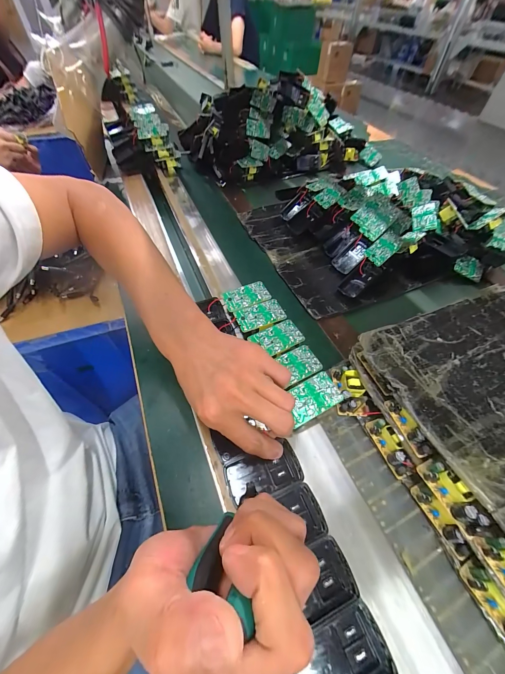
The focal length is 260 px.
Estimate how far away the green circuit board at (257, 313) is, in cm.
34.4
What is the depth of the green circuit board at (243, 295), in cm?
36.1
